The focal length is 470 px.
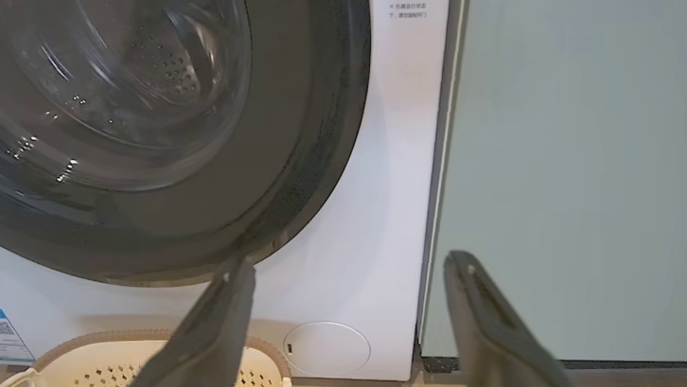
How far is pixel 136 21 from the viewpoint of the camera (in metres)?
0.39

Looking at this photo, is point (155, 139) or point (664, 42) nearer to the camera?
point (664, 42)

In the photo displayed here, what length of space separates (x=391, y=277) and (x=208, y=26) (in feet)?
1.00

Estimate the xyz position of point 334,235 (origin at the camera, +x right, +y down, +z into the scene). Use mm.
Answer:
(-9, 43, 476)

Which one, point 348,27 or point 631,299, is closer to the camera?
point 348,27

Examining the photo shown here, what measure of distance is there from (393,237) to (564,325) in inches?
9.60

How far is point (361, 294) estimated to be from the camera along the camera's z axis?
52.0 centimetres

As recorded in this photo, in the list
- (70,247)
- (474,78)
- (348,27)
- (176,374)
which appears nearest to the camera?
(176,374)

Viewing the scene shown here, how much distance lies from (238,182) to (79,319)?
0.33 m

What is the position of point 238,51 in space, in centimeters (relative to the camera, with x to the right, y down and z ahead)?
(-8.4, -11.4, 37.9)

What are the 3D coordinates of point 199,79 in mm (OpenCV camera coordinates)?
(-124, -97, 404)

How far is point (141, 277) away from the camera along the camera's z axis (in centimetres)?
46.9

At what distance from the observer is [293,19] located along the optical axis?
1.103 feet

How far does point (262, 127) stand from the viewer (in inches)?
15.28

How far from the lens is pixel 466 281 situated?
0.293 ft

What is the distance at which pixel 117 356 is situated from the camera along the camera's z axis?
1.767 ft

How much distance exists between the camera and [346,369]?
23.49 inches

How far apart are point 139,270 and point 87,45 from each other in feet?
0.70

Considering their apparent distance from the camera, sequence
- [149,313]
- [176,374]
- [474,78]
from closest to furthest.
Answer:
[176,374]
[474,78]
[149,313]

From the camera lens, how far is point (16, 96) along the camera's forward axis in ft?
1.44

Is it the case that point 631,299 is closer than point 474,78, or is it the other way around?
point 474,78

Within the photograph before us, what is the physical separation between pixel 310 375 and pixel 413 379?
0.15 m

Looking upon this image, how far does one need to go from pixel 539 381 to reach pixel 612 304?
53.5 cm
